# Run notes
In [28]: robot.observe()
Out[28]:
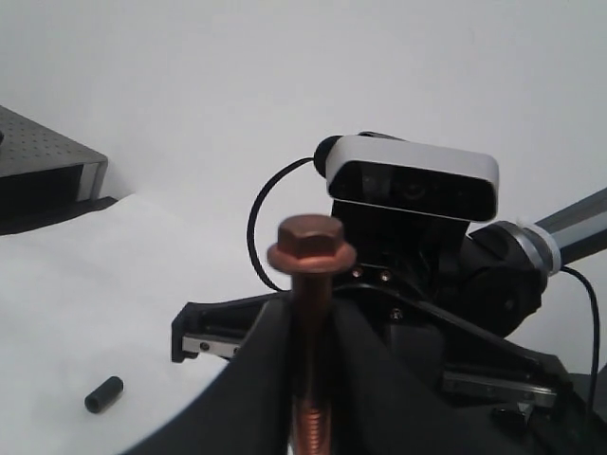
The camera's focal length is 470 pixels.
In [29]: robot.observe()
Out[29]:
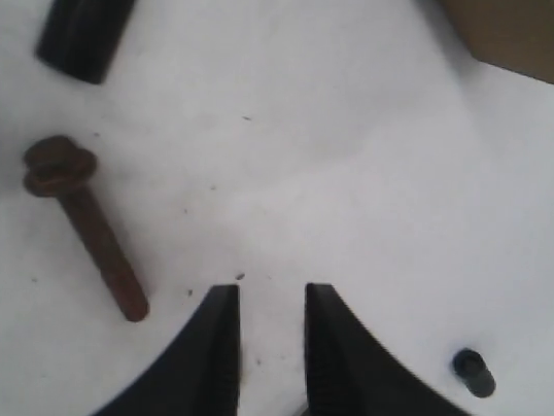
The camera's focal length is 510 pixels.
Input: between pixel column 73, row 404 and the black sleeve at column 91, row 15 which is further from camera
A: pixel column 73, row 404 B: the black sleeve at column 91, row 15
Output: A
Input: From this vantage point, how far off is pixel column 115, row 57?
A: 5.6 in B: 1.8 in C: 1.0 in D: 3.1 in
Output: A
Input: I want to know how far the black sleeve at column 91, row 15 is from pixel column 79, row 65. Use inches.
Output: 0.5 in
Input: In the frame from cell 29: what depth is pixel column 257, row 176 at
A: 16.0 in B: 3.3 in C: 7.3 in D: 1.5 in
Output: C
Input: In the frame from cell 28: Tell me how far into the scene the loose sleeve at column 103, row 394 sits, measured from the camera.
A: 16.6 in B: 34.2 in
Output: A
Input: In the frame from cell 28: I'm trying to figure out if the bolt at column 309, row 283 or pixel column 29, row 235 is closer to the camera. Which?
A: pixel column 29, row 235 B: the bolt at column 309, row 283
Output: B
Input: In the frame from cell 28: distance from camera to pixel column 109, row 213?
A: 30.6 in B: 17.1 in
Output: A
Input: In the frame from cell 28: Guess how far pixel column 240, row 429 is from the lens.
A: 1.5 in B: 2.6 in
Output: B
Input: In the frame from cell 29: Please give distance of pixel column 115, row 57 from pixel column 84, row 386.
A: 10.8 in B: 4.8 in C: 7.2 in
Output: B
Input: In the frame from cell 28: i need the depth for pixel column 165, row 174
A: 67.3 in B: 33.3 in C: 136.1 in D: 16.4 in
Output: B
